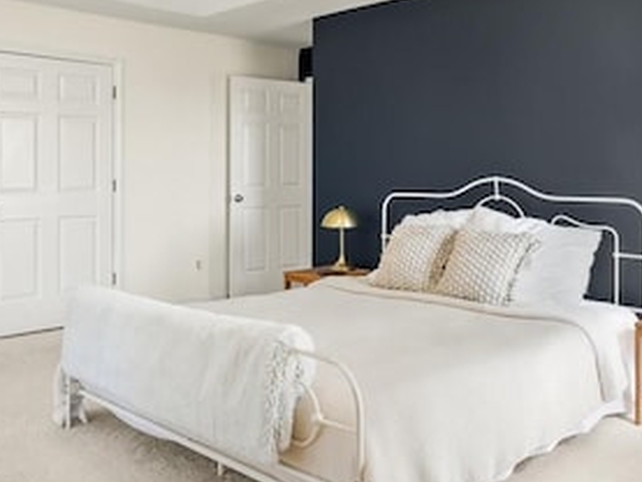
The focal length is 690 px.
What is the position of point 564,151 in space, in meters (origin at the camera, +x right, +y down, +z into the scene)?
(1.46, -0.53, 3.90)

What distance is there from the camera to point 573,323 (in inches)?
119

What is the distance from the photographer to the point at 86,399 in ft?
12.8

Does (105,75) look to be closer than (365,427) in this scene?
No

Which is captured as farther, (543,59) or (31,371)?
(31,371)

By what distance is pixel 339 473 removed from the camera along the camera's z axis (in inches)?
86.1

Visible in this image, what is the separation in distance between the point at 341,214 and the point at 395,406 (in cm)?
296

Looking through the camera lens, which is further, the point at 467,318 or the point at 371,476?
the point at 467,318

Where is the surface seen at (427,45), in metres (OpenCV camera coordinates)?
(0.75, -1.37, 4.66)

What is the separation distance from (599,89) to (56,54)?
4.11m

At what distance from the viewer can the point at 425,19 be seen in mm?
4665

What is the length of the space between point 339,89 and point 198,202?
186cm

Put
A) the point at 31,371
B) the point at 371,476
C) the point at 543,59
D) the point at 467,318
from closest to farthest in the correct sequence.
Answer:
1. the point at 371,476
2. the point at 467,318
3. the point at 543,59
4. the point at 31,371

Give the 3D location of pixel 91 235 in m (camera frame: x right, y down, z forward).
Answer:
(-1.75, -0.08, 6.01)

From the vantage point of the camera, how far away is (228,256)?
6.74 meters

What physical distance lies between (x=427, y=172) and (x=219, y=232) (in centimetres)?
256

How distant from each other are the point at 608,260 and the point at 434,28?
2.01 m

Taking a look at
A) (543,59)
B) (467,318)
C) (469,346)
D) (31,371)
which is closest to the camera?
(469,346)

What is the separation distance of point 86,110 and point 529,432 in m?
4.54

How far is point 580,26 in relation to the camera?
373cm

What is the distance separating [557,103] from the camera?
3900 millimetres

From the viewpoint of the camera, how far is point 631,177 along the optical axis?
3.58 m

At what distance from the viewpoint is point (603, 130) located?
3.68 m
